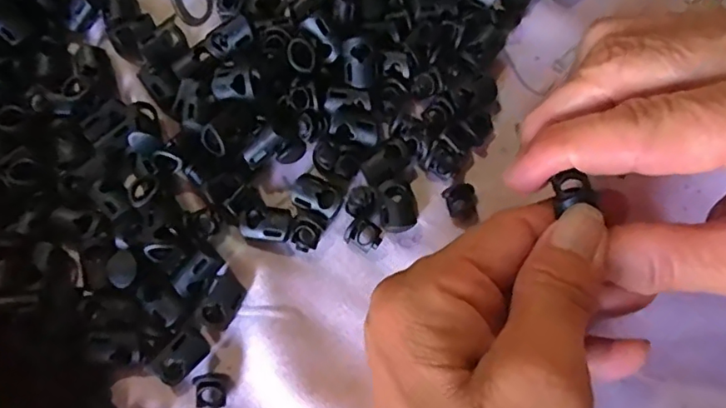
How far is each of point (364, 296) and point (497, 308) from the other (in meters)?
0.069

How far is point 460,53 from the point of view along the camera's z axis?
0.777 ft

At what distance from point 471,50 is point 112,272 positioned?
16.9 centimetres

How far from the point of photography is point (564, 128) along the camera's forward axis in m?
0.174

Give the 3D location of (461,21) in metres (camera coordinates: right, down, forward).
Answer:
(0.043, -0.079, 0.241)

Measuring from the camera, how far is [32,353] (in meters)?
0.202

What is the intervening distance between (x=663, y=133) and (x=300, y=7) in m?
0.151

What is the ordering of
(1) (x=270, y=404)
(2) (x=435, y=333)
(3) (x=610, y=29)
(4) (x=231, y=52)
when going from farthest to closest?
(4) (x=231, y=52) > (1) (x=270, y=404) > (3) (x=610, y=29) > (2) (x=435, y=333)

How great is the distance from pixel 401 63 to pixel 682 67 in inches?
4.16

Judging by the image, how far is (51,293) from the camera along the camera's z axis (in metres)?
0.209

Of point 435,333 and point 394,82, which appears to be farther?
point 394,82

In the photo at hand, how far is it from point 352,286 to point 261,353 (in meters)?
0.043

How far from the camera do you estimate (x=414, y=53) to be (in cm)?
23.4

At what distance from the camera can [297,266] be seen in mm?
221

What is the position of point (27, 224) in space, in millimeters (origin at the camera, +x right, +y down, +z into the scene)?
(-130, 8, 214)

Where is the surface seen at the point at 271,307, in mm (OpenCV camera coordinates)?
(-36, 40, 214)

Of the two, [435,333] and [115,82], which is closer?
[435,333]

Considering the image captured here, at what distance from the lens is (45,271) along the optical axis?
209 millimetres

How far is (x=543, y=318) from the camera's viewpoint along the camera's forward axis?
148mm

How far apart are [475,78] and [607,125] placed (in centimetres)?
8.0

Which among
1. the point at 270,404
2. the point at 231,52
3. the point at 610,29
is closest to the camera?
the point at 610,29

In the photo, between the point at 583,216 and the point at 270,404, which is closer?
the point at 583,216

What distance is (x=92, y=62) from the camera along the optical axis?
23.5cm
